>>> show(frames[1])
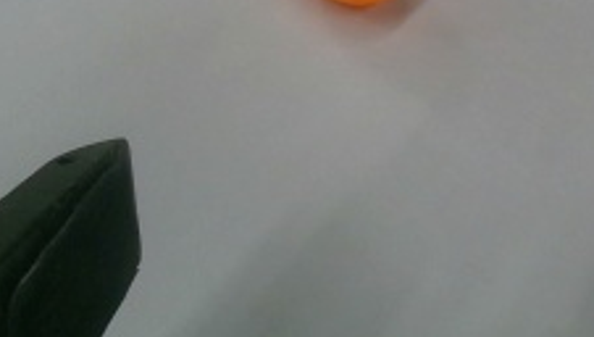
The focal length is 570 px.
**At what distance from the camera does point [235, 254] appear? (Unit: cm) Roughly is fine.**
About 15 cm

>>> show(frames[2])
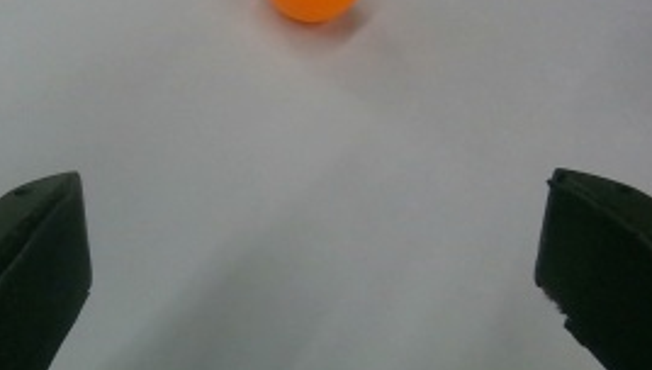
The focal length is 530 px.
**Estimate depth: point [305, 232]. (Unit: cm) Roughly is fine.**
About 16 cm

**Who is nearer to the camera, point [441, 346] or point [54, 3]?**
Point [441, 346]

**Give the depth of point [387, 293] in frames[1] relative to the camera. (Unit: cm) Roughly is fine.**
About 14 cm

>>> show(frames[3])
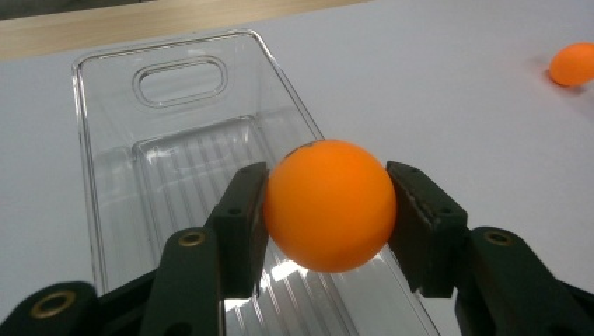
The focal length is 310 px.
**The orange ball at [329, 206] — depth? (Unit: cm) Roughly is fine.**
About 7 cm

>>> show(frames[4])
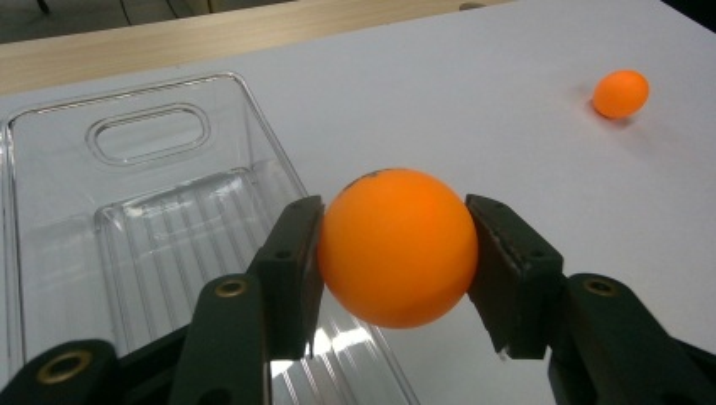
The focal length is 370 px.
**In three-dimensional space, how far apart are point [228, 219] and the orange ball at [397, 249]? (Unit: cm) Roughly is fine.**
About 17 cm

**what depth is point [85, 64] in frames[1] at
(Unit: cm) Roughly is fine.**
About 17 cm

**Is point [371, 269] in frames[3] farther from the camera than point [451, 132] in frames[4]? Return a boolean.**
False

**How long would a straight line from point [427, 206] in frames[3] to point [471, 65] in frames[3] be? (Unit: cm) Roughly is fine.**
About 30 cm

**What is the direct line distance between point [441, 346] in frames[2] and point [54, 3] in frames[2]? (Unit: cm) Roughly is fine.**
About 18 cm

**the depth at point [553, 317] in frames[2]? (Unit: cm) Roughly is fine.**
About 16 cm

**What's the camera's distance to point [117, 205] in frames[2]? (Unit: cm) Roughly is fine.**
About 15 cm

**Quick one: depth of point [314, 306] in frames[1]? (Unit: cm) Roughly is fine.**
About 14 cm

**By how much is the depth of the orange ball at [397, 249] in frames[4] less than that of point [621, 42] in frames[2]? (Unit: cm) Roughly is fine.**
17 cm

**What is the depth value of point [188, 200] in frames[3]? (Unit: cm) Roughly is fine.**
About 20 cm

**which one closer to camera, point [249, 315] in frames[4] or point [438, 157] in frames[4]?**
Point [249, 315] in frames[4]

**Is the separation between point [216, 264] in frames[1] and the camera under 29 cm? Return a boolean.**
True

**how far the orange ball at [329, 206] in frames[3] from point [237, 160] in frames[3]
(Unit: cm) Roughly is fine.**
About 16 cm

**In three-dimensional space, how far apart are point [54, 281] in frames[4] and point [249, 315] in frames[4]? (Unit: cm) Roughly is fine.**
About 19 cm

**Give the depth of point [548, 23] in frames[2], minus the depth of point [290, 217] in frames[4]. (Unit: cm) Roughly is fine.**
15 cm

